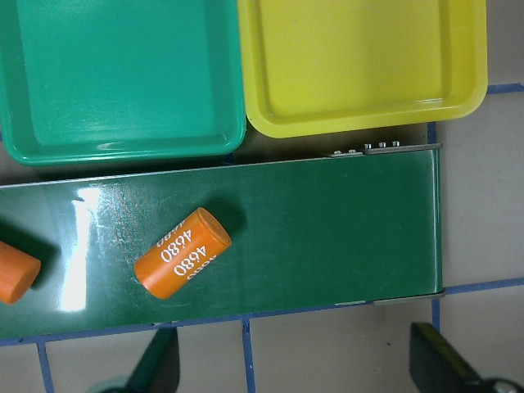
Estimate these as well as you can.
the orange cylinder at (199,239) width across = 1.8 inches
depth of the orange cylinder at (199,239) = 13.4 inches
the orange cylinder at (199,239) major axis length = 3.5 inches
